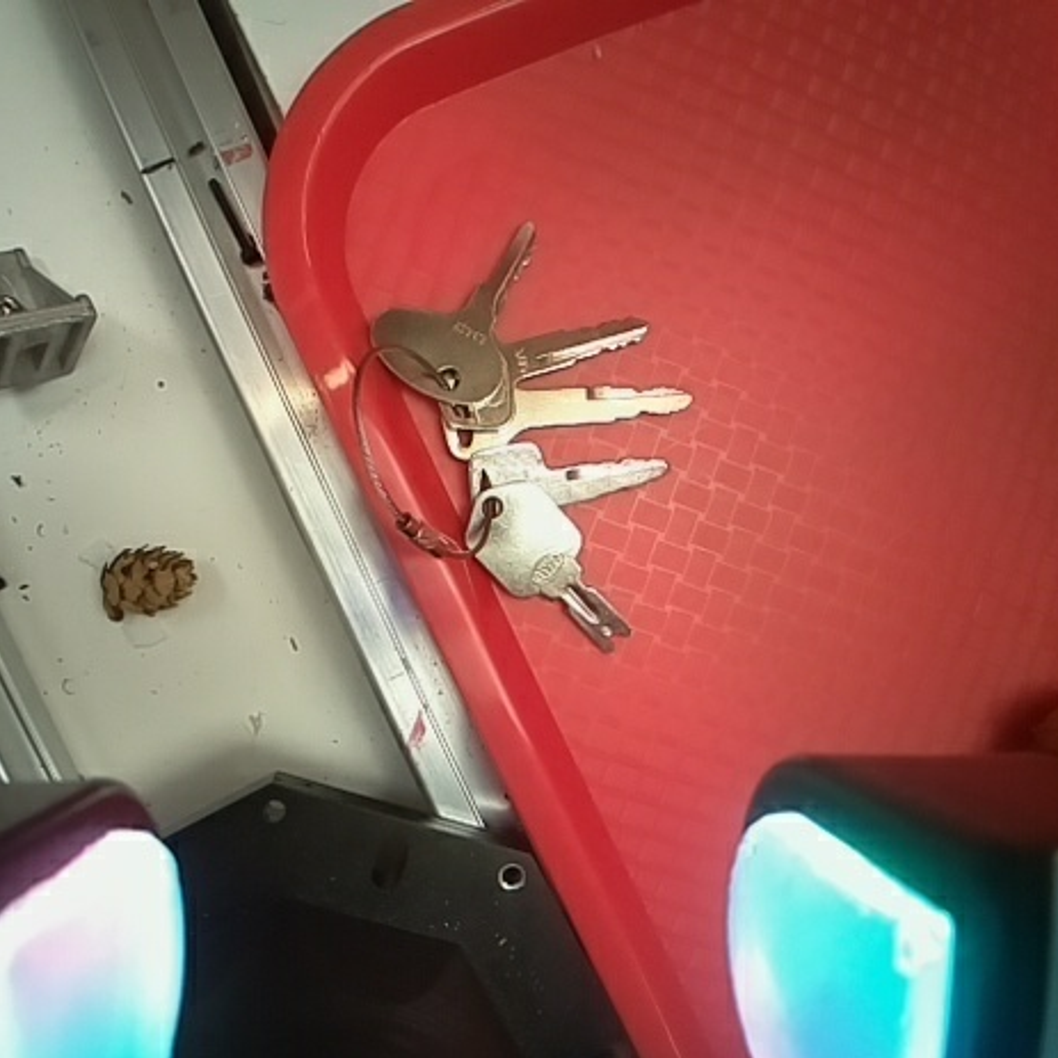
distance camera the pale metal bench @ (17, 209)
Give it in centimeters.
The camera is 20.2 centimeters from the pale metal bench @ (17, 209).
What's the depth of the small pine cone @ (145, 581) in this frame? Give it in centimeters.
It's 19.9 centimeters away.
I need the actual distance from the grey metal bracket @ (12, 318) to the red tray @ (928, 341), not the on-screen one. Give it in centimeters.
It's about 23.5 centimeters.
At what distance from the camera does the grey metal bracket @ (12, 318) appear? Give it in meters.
It's roughly 0.171 meters from the lens.
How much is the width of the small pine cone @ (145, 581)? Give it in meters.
Just about 0.025 meters.
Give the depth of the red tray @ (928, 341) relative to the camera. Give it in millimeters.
It's roughly 198 millimeters from the lens.
